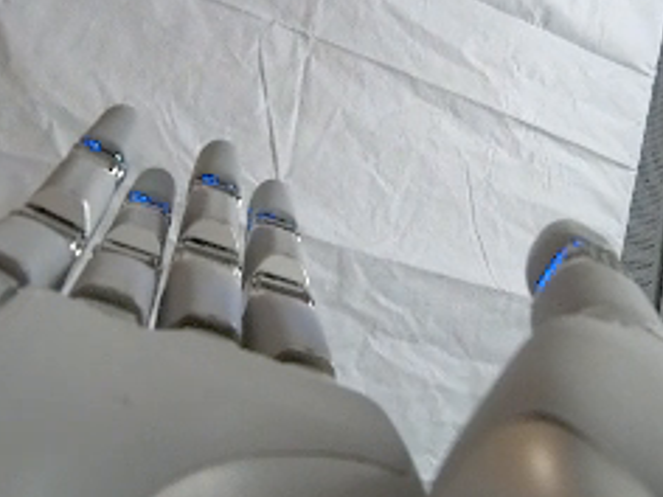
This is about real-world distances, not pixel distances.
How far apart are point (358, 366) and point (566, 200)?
1.108 feet

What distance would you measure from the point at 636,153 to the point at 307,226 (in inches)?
19.08

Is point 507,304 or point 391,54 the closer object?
point 391,54

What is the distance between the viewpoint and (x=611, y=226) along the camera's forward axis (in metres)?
0.823

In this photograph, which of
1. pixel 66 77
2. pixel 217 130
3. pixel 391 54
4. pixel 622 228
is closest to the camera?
pixel 66 77

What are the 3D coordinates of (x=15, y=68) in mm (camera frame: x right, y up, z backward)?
(-278, 146, -521)

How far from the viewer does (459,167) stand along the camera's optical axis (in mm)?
722

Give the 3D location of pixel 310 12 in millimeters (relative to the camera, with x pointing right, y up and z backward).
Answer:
(-23, 235, -646)

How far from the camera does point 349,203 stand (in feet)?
2.159

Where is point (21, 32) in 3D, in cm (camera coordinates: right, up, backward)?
(-27.7, 17.8, -52.6)

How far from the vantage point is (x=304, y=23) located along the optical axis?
644mm

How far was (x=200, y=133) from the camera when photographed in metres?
0.590

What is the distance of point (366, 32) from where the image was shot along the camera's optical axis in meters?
0.673

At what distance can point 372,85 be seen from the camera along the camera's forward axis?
2.217 ft

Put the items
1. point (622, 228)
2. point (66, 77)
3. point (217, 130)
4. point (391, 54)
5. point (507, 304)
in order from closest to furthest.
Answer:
point (66, 77) → point (217, 130) → point (391, 54) → point (507, 304) → point (622, 228)

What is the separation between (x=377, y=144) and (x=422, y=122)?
6.5 cm

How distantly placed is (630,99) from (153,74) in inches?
24.62

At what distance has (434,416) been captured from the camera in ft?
2.344

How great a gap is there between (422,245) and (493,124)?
0.548 feet

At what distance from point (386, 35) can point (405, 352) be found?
12.77 inches

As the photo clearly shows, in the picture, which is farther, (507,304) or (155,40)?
(507,304)

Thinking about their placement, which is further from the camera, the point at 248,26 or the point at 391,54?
the point at 391,54

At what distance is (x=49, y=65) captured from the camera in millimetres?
533
